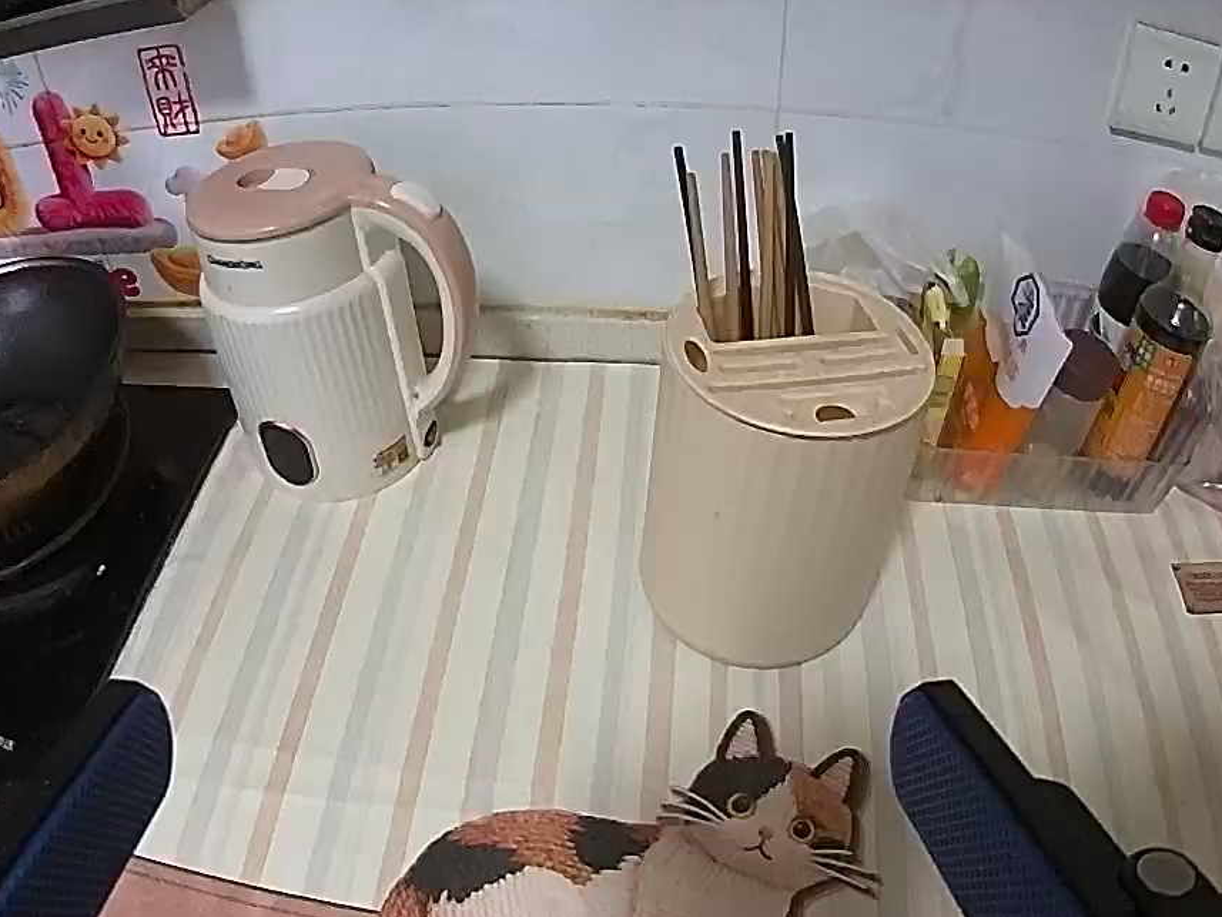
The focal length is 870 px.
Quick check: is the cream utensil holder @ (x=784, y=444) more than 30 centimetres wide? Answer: Nope.
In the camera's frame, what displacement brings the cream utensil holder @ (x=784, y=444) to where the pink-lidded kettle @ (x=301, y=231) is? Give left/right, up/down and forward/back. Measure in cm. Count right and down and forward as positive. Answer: (-26.0, -12.9, +11.2)
